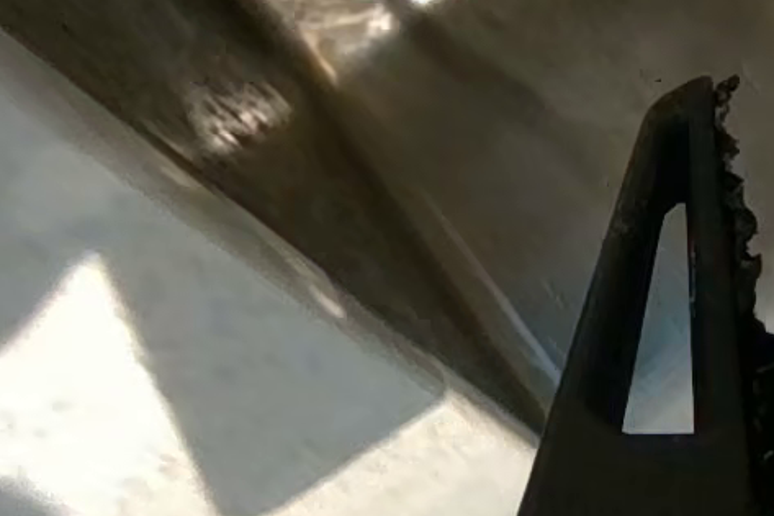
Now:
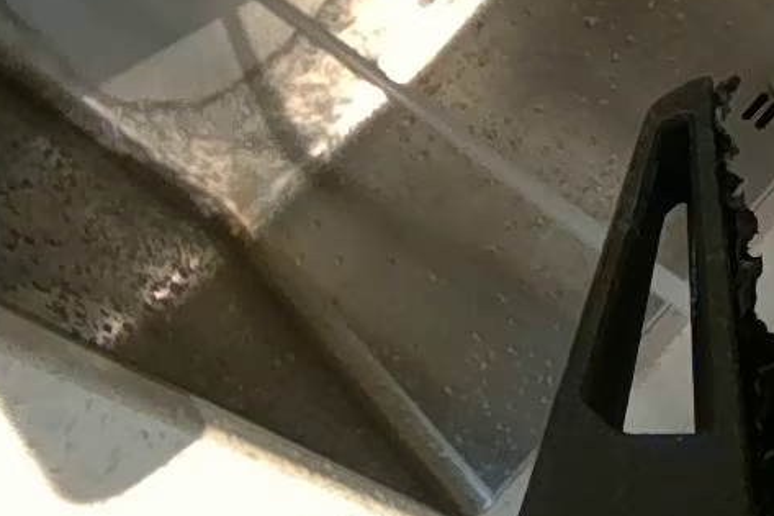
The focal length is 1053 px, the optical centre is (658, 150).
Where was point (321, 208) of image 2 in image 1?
[416, 66]
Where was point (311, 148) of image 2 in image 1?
out of view
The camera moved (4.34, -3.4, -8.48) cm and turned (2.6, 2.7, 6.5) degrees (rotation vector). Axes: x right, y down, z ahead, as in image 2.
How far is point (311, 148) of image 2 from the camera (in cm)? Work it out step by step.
In image 1: out of view, so can't triangulate
Depth by eye: about 54.7 cm
